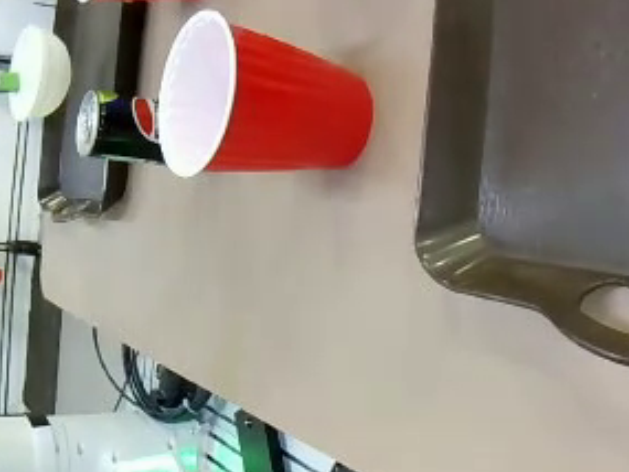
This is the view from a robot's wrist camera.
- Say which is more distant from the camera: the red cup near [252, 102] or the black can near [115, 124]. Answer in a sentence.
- Of the red cup near [252, 102] and the black can near [115, 124], the one farther from the camera is the black can.
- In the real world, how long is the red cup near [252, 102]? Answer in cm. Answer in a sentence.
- The real-world length of the red cup near [252, 102] comes to approximately 12.7 centimeters.
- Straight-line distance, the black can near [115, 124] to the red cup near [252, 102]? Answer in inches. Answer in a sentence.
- A straight line from the black can near [115, 124] to the red cup near [252, 102] would be 8.0 inches long.
